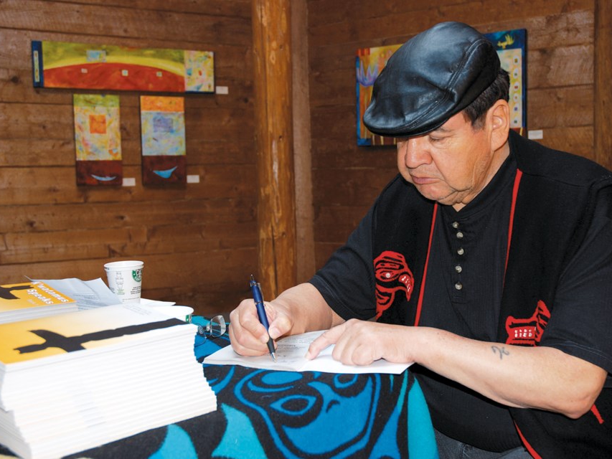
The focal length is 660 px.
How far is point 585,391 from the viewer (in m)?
1.10

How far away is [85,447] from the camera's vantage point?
792mm

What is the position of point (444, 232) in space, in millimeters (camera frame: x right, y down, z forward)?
(314, 6, 1500)

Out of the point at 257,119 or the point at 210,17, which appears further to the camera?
the point at 210,17

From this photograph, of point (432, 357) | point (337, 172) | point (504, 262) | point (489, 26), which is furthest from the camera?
point (337, 172)

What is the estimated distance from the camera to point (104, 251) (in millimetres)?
5057

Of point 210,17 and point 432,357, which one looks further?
point 210,17

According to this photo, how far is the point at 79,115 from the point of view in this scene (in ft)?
16.0

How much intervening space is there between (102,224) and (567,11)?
11.9 feet

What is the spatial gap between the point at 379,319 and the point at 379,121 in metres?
0.51

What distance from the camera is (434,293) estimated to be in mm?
1453

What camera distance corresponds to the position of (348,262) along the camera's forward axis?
159cm

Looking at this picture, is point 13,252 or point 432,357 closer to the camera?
point 432,357

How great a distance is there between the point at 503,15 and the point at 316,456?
429 centimetres

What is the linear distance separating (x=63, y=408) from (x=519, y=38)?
4401mm

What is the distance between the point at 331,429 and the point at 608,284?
559 millimetres

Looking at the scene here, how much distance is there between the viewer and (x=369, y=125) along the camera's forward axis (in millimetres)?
1338

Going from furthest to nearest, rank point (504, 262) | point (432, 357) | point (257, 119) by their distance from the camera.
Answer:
point (257, 119) > point (504, 262) > point (432, 357)

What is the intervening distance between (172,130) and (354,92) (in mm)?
1486

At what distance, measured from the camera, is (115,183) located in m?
5.02

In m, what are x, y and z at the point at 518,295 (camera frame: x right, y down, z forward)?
(0.41, 0.13, 1.28)

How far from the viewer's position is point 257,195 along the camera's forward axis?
3974 millimetres

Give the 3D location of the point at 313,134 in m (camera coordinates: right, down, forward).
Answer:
(0.07, -0.82, 5.73)
